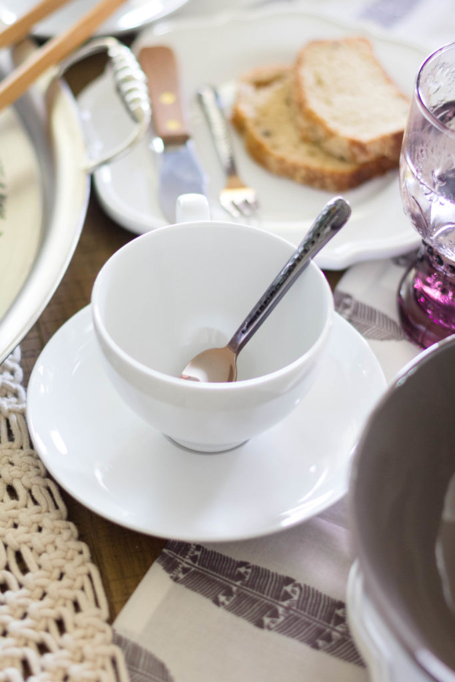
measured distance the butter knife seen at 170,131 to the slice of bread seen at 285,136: 8 cm.
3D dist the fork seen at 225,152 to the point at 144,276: 18 cm.
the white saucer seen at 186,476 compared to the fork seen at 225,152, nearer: The white saucer.
